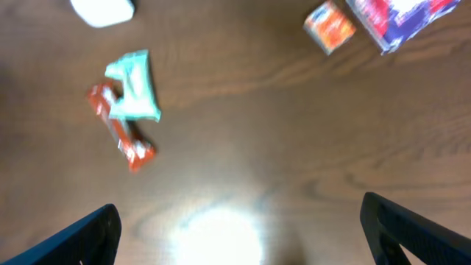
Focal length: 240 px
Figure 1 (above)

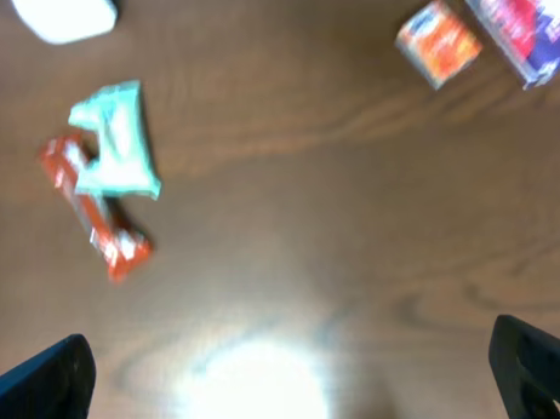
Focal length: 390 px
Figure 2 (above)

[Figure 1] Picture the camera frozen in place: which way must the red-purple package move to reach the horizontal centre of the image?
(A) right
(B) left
(B) left
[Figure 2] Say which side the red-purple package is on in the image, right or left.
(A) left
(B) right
(B) right
